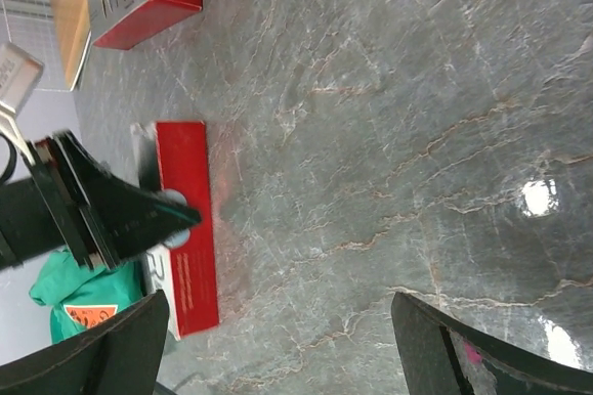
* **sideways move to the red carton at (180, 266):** 86 millimeters to the left
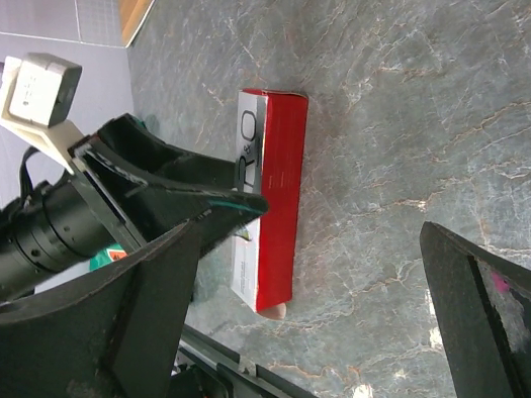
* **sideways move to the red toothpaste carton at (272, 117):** 29 millimeters to the left
